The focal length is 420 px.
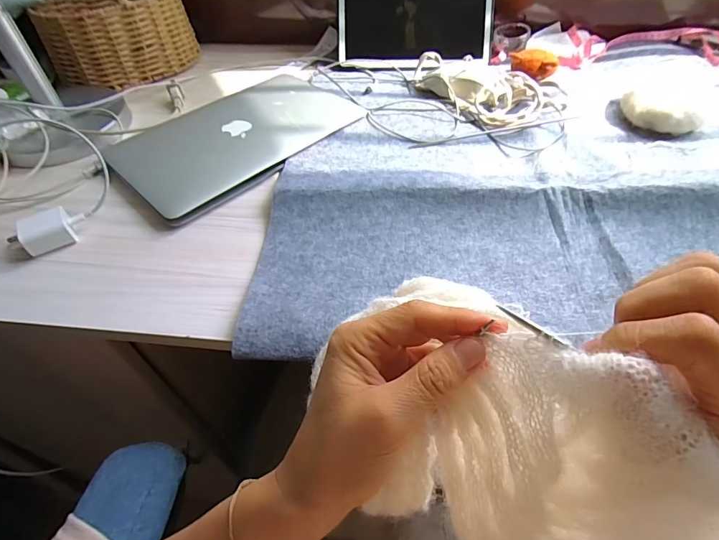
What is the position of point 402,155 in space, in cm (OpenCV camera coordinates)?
(5.4, -14.3, 52.4)

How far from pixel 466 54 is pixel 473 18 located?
0.064m

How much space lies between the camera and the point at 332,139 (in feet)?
1.790

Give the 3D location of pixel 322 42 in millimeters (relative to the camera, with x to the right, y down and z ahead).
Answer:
(-65, -408, 758)

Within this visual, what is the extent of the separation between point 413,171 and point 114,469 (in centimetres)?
41.7

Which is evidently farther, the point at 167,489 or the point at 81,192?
the point at 81,192

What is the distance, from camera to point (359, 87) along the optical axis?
24.95 inches

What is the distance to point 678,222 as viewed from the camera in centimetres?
41.2

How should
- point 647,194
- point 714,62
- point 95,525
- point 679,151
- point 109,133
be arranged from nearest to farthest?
point 95,525, point 647,194, point 679,151, point 109,133, point 714,62

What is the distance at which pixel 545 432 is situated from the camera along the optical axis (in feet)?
0.568

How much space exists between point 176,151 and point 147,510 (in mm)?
390

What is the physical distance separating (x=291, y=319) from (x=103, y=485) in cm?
22.7

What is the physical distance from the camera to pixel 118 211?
18.93 inches

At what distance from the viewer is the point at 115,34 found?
2.084 ft

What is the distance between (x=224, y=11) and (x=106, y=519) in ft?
2.877

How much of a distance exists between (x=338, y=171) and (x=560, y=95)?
0.344m

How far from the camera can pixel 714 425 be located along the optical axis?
0.153 meters

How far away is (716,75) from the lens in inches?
23.71

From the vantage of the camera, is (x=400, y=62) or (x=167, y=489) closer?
(x=167, y=489)

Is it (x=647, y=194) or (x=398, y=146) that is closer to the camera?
(x=647, y=194)

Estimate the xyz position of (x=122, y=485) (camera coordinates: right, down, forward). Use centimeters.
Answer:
(-21.0, 19.1, 37.1)

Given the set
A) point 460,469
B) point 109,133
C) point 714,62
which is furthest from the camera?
point 714,62

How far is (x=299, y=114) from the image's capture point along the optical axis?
1.869ft
